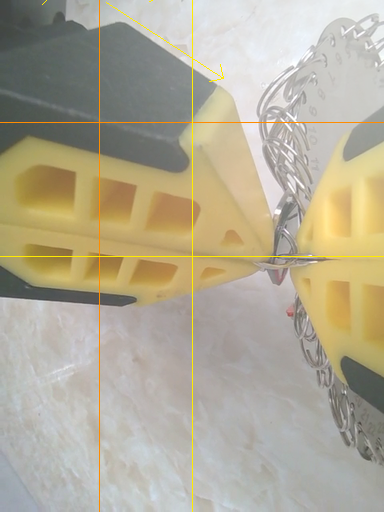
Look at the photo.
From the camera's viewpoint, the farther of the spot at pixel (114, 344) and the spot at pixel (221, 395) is the spot at pixel (114, 344).
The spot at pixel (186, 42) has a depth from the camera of 25.7 centimetres.
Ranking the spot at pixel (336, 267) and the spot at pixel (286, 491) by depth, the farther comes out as the spot at pixel (286, 491).
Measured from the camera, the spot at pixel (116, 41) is 6.8 centimetres away.
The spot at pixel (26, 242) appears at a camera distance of 6.5 centimetres.
